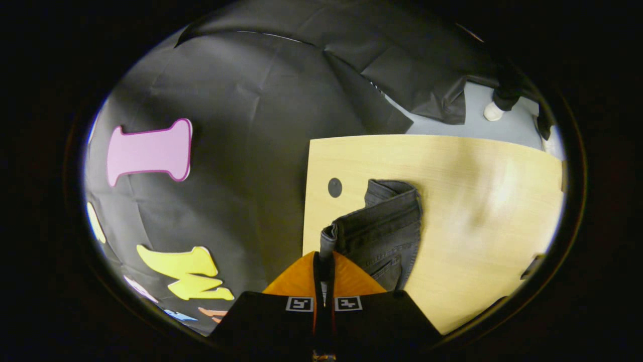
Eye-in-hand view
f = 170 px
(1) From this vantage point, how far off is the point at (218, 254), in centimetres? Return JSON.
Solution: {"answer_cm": 36.6}
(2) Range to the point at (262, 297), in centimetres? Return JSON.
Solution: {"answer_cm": 5.9}
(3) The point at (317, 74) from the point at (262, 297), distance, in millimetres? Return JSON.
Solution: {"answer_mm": 595}
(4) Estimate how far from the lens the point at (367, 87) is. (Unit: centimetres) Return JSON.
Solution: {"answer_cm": 60.8}
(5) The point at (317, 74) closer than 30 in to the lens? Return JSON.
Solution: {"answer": true}
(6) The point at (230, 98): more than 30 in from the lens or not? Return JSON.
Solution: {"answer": false}
